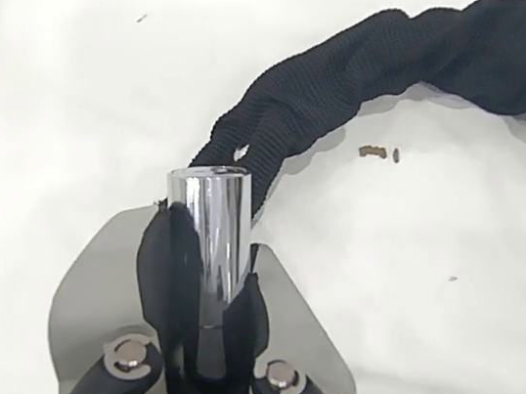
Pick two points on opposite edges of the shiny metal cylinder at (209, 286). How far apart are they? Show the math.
Real size ≈ 4.7 cm
Endpoints: (209, 166), (209, 378)
Apparent size = 378 - 166 = 212 px
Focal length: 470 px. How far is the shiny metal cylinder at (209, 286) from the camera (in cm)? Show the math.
Distance from the camera = focal length * real size / apparent size = 470 * 4.7 / 212 = 10.4 cm
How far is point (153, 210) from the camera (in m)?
0.105
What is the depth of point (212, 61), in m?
0.150
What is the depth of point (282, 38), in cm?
14.9
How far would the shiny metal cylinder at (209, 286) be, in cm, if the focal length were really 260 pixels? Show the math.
Distance from the camera = focal length * real size / apparent size = 260 * 4.7 / 212 = 5.8 cm
